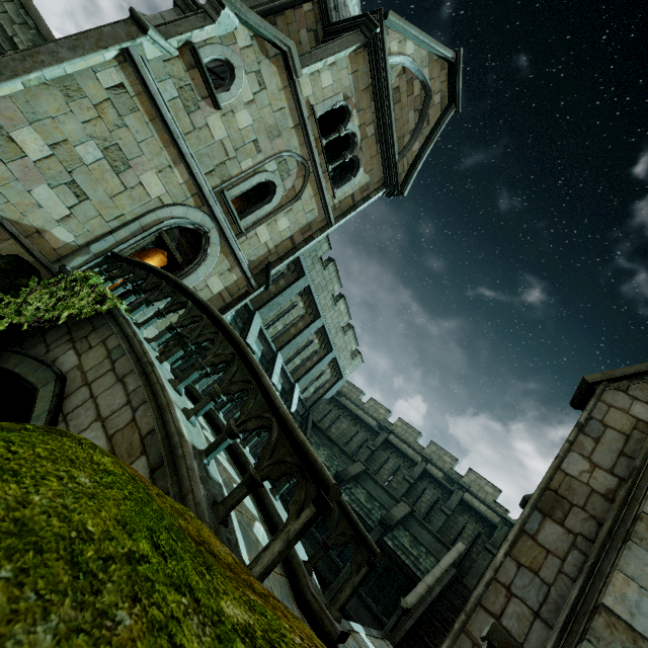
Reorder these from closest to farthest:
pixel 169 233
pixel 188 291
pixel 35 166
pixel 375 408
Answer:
1. pixel 188 291
2. pixel 35 166
3. pixel 169 233
4. pixel 375 408

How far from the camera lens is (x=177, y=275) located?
10.5 meters

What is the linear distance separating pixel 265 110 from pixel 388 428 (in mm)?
22131

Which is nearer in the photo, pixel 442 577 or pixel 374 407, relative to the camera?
pixel 442 577

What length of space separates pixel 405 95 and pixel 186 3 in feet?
29.1

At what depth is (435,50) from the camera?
13.4 metres

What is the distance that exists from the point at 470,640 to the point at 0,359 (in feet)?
28.3

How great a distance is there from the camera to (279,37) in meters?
9.62

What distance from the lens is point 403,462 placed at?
78.0ft

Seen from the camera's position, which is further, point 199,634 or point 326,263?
point 326,263

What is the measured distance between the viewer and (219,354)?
16.0 feet

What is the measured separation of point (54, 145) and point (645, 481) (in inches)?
499

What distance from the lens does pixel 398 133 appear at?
14.7 m

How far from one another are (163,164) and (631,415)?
11.8m

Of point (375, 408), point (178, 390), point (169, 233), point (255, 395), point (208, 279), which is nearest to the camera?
point (255, 395)

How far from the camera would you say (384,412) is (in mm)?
26719

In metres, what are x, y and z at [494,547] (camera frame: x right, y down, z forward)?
(9.98, 13.06, 18.95)

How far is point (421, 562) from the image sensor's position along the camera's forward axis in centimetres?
1641

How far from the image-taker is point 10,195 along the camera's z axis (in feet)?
24.0

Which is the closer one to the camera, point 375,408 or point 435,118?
point 435,118

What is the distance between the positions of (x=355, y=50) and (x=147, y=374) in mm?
13335

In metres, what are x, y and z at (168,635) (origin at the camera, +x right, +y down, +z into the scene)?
(-0.30, 0.61, 0.63)

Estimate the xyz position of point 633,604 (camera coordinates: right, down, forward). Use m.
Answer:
(3.44, 3.13, 3.61)
